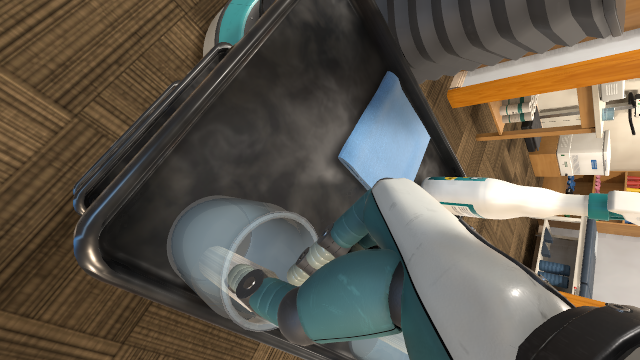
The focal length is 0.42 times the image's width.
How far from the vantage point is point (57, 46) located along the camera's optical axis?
757mm

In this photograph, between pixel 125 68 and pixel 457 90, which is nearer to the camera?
pixel 125 68

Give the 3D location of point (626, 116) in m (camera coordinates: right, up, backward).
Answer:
(3.817, 0.791, -3.495)

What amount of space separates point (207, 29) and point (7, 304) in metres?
0.99

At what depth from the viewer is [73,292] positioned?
79.1 centimetres

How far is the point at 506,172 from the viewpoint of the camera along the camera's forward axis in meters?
3.36

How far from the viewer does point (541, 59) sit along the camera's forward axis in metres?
1.91

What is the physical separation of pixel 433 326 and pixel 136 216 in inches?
8.56

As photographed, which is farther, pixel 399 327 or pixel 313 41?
pixel 313 41

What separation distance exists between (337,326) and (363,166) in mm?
282

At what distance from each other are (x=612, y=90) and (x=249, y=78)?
8.368 feet

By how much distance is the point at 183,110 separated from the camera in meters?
0.21

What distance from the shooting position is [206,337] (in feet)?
3.42

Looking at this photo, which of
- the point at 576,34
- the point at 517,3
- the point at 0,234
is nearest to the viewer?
the point at 517,3

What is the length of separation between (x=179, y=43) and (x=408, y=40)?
792 mm

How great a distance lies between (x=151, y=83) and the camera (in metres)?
0.90

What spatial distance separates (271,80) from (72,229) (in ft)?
2.79

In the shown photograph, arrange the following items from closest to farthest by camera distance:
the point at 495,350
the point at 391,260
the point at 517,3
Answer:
1. the point at 495,350
2. the point at 391,260
3. the point at 517,3

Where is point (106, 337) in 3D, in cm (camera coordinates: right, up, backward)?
(-64.2, -47.3, -84.3)

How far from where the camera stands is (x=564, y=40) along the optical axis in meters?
0.49

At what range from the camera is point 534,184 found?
428.2 cm

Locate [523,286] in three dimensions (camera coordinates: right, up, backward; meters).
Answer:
(0.050, -0.026, -0.069)

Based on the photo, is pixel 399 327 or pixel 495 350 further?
pixel 399 327
